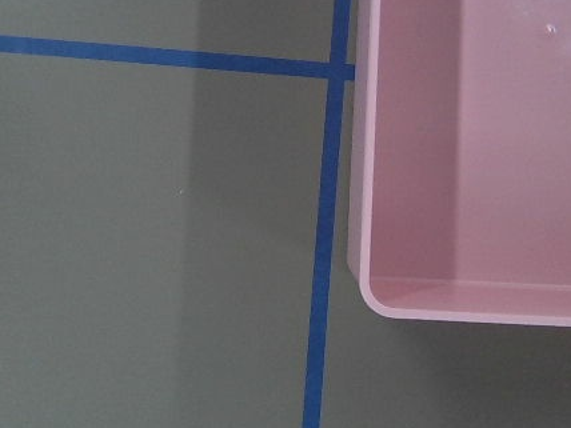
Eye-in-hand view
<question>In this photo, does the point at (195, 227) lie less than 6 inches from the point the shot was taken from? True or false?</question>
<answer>False</answer>
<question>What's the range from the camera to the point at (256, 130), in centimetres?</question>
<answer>The depth is 36.1 centimetres.</answer>
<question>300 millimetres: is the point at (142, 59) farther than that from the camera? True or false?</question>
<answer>True</answer>
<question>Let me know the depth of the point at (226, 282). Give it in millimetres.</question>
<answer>The depth is 358 millimetres.</answer>
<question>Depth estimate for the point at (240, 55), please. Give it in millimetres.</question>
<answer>It's about 362 millimetres away.</answer>
